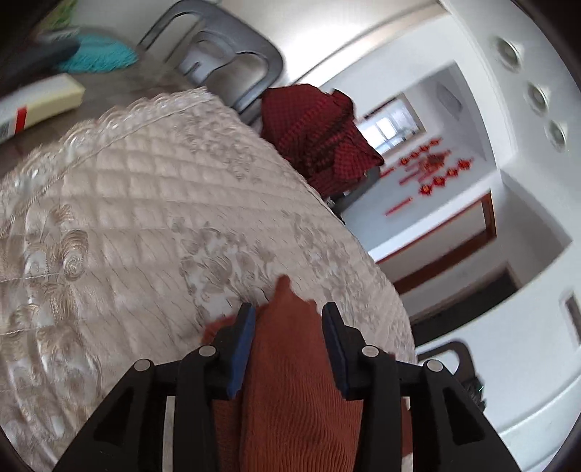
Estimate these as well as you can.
Between the dark red checked cloth at <320, 138> and the cream quilted tablecloth at <145, 203>, the one more in the foreground is the cream quilted tablecloth.
The camera sees the rust-orange ribbed knit garment at <291, 381> at a depth of 13.9 centimetres.
Relative to the camera, the spot at pixel <433, 218> sits at a depth of 201.1 centimetres.
